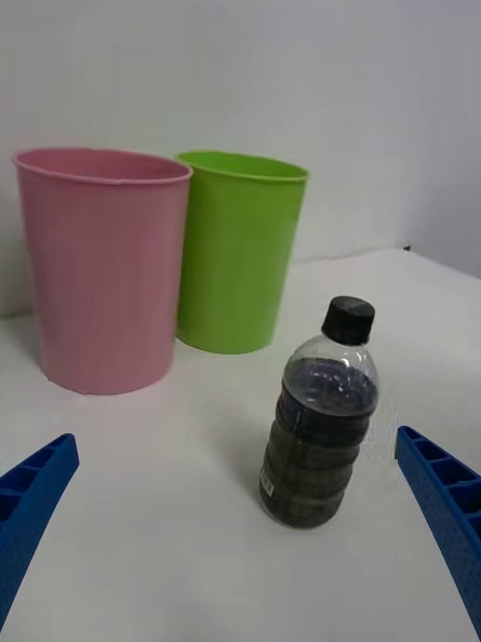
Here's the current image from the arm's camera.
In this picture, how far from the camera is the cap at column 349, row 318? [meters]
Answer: That's 0.266m.
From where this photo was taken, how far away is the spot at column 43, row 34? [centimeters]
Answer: Somewhere near 44.1cm.
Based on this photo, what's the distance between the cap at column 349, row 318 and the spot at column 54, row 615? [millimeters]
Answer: About 259mm.
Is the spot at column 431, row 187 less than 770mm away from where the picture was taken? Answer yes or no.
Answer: No
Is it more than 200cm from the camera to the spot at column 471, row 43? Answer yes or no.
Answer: No
